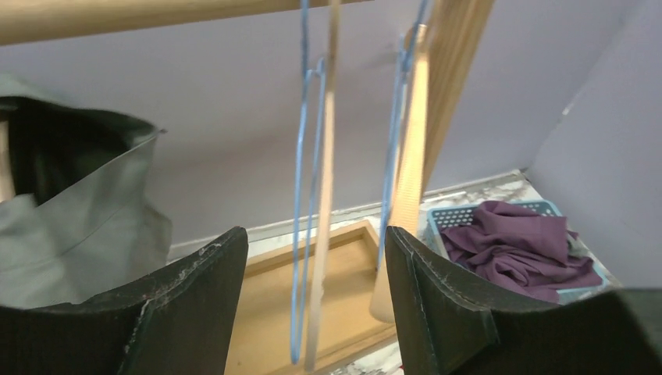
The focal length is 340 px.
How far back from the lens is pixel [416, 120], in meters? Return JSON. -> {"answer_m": 0.264}
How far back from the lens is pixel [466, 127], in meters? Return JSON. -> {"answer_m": 0.744}
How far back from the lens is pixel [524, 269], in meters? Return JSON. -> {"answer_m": 0.598}
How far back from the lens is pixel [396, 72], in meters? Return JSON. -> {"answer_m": 0.569}
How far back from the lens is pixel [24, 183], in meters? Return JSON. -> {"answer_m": 0.294}
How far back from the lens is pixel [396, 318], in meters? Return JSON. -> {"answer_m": 0.126}
